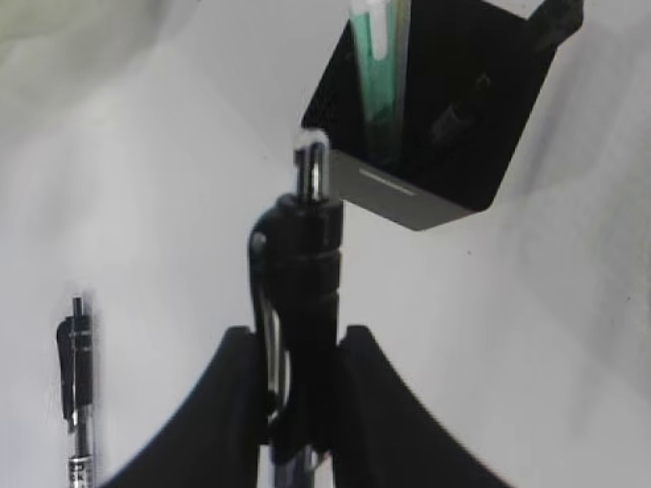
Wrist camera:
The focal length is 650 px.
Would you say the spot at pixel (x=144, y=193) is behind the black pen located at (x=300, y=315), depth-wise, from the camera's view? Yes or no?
yes
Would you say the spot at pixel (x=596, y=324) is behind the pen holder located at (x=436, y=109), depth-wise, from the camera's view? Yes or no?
yes
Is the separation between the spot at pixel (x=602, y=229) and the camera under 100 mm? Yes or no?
no
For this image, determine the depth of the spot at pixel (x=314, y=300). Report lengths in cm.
Around 10.5 cm.
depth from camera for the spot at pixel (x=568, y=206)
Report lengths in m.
Maybe 0.339 m.
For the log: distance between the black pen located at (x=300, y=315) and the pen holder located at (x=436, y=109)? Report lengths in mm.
~194 mm
